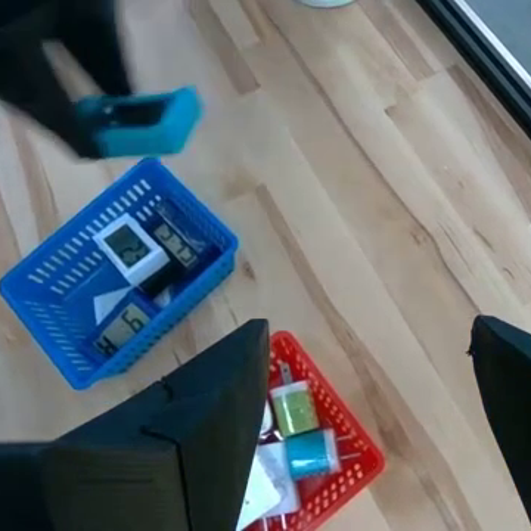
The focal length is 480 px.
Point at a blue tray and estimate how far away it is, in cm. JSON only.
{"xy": [67, 273], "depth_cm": 39.4}
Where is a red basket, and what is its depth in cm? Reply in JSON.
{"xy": [326, 491], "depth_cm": 32.0}
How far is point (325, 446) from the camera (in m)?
0.331
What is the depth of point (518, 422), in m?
0.086
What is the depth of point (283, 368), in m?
0.353
